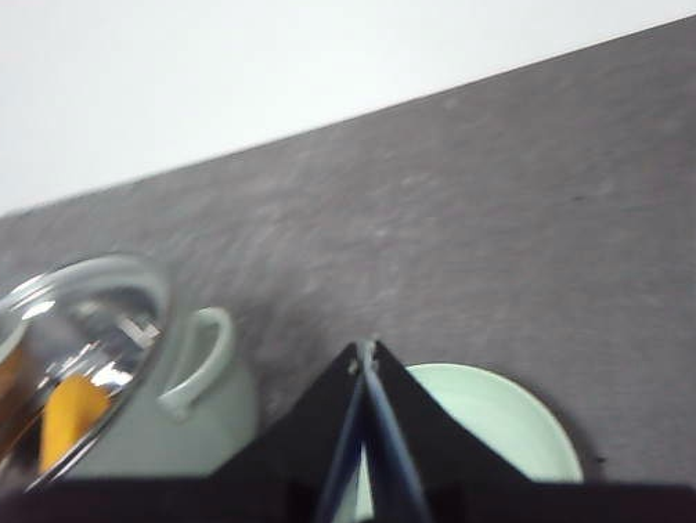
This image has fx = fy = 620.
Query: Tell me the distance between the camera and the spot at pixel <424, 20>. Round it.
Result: 75 centimeters
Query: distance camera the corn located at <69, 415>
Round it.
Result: 45 centimeters
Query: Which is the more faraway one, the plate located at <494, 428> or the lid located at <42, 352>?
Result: The lid
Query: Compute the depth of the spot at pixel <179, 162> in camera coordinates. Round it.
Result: 98 centimeters
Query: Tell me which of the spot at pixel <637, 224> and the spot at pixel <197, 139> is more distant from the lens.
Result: The spot at pixel <197, 139>
